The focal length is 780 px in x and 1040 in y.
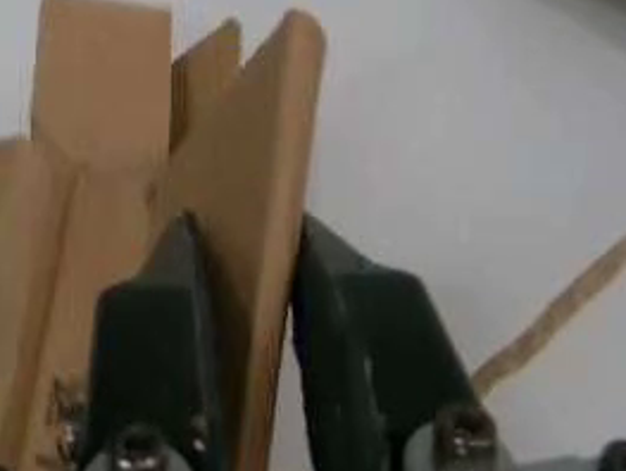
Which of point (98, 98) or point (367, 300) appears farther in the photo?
point (98, 98)

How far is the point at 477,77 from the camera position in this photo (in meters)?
0.203

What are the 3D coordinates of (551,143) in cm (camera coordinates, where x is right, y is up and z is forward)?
(5.4, 1.6, 19.4)

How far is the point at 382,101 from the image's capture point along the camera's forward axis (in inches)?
7.99

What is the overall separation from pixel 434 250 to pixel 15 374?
97 millimetres

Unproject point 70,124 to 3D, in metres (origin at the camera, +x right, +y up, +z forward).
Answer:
(-0.051, 0.018, 0.156)

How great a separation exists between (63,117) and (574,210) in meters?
0.114

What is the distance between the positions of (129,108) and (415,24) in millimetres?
85

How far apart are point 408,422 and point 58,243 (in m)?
0.083

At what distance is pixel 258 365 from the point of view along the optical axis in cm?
11.4

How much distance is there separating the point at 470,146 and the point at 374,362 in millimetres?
103

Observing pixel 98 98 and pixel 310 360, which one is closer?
pixel 310 360

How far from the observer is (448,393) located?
98 millimetres

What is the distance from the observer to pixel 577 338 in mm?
174

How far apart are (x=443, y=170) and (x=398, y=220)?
0.015 meters

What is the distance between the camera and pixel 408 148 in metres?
0.197

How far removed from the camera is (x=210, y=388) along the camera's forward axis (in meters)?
0.096

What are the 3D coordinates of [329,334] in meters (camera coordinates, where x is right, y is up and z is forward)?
(0.002, -0.010, 0.109)

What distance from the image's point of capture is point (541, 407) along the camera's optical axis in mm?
168

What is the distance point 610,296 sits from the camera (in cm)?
17.7
